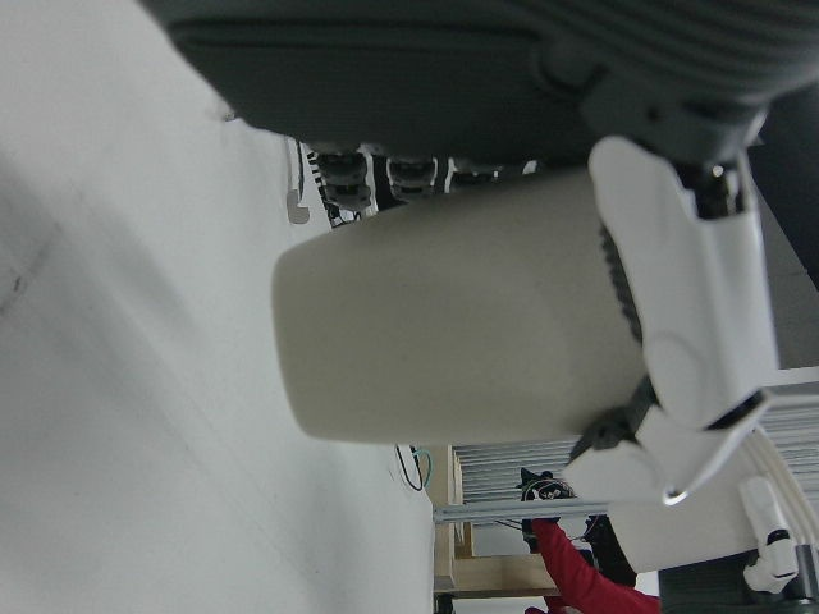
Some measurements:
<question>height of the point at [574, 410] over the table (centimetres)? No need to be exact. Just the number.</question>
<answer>21</answer>
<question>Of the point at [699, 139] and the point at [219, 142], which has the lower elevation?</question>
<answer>point at [219, 142]</answer>
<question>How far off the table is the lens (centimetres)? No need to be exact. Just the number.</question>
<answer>20</answer>
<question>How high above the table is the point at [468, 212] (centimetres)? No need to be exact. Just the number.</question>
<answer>20</answer>
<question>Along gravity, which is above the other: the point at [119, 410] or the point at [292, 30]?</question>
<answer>point at [292, 30]</answer>
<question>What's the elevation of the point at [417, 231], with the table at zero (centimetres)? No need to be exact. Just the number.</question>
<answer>18</answer>
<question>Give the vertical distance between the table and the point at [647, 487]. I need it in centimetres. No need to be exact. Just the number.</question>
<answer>22</answer>
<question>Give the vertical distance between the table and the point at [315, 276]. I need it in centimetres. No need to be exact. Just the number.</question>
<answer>16</answer>
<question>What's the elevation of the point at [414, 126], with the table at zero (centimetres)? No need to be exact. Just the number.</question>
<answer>19</answer>
